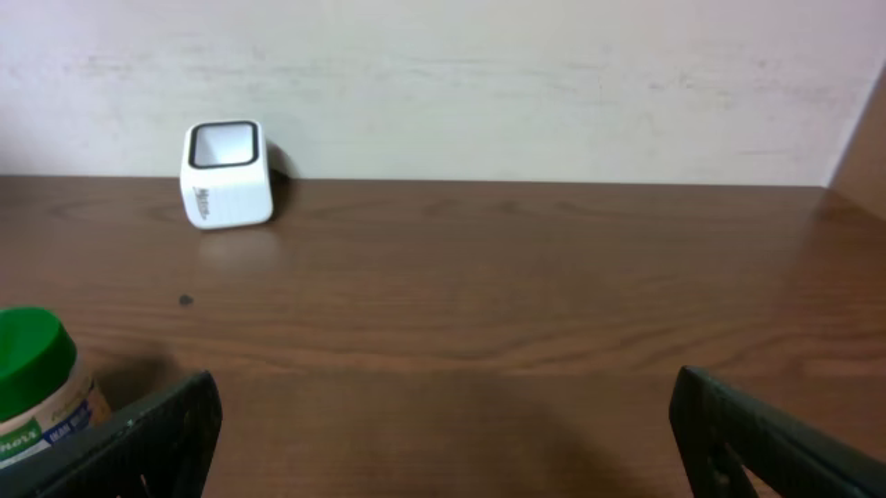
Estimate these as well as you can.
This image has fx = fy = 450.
Identify the direction, left or right, in which the green plastic screw lid must move to be horizontally centred in the picture.
Right.
Moving 7.2 inches along the pointing direction, do the gripper's fingertips overshoot the green-lidded jar? True or false?
True.
fingertips to the left of the green-lidded jar? True or false?
False.
